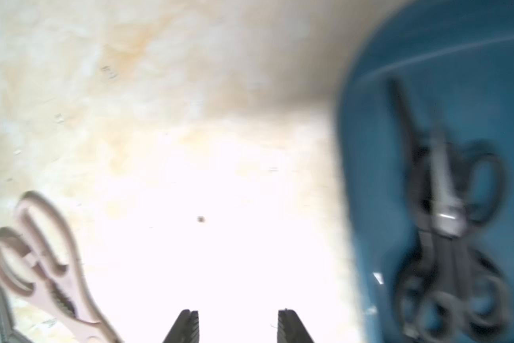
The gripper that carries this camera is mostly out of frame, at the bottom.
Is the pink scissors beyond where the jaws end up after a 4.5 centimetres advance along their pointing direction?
yes
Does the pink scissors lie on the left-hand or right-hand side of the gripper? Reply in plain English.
Should be left.
